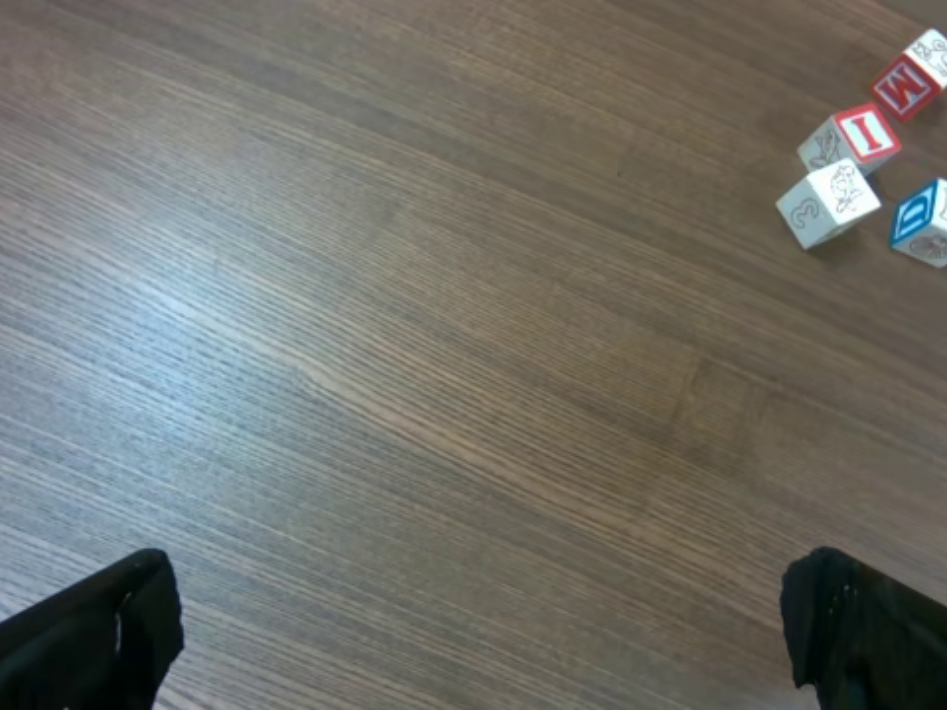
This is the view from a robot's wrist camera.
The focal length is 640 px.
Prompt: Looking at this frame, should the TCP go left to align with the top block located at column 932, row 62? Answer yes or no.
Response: No.

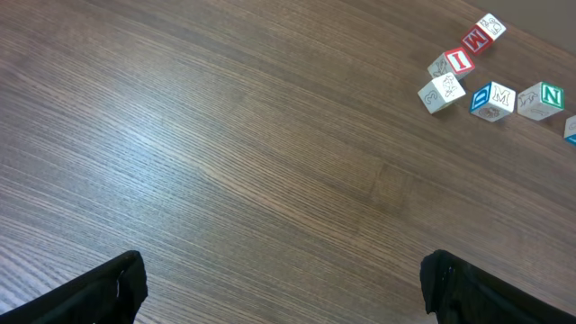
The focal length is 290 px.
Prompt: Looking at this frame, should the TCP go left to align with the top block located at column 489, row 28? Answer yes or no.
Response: No.

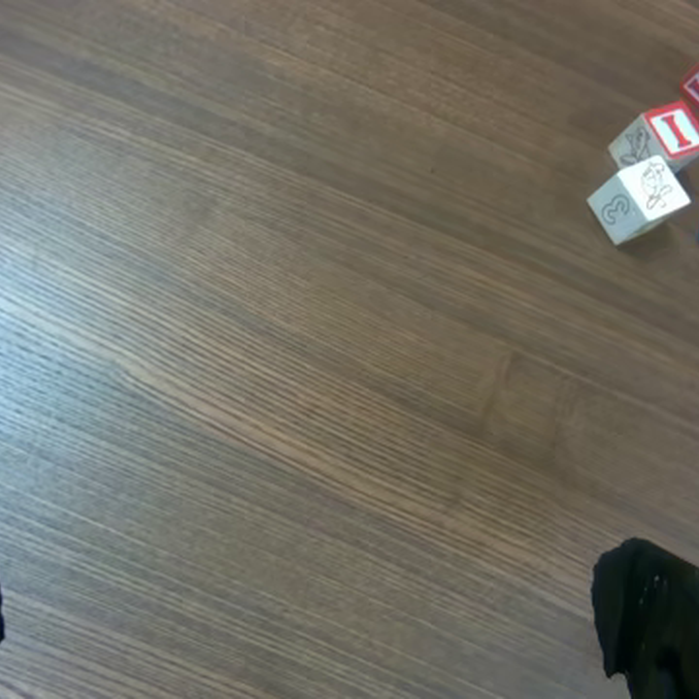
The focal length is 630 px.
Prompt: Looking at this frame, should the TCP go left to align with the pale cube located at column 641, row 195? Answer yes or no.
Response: No.

